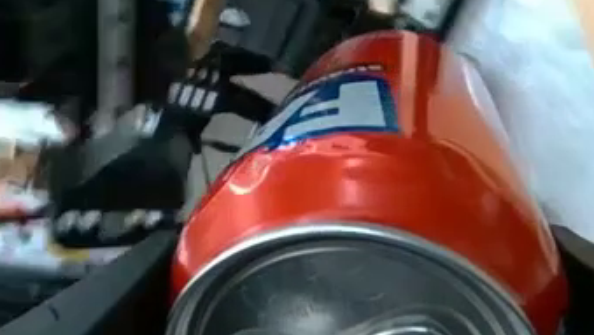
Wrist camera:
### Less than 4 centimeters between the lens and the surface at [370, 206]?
no

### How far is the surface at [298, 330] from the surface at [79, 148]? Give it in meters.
around 0.185 meters

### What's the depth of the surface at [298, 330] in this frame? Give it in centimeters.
around 8.2 centimeters

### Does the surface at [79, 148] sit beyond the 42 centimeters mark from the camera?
no

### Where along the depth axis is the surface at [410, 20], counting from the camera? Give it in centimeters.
around 53.5 centimeters

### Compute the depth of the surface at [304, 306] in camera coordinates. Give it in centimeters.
around 8.0 centimeters

